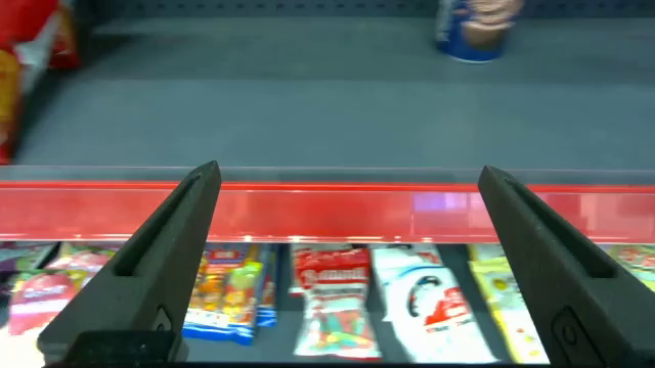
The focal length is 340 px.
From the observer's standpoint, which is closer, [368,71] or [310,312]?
[368,71]

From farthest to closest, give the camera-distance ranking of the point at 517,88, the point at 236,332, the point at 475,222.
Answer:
1. the point at 236,332
2. the point at 517,88
3. the point at 475,222

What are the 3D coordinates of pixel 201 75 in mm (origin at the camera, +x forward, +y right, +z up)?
(304, -112, 105)

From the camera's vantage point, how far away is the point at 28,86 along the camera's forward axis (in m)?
0.258

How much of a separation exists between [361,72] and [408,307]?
364mm

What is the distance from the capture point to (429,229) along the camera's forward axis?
0.672ft

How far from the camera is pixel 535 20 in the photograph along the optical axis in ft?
1.315

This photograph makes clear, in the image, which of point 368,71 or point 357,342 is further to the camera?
point 357,342

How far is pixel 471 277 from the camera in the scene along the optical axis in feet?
1.935

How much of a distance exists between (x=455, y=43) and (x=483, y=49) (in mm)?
25

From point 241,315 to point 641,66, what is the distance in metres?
0.556

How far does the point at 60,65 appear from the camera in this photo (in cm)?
31.3

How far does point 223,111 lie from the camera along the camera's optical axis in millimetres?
258

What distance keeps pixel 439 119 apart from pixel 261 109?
0.442ft

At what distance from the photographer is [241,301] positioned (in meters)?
0.522

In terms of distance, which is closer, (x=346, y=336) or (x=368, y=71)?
(x=368, y=71)

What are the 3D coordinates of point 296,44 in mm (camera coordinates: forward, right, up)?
(350, -29, 154)

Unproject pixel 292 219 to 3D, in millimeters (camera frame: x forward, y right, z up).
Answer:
(202, -19, -17)

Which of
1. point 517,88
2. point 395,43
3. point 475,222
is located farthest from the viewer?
point 395,43

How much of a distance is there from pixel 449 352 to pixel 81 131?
1.647ft

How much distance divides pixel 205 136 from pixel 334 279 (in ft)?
1.242

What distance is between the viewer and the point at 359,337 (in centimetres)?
50.4

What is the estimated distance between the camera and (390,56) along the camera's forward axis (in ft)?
1.075
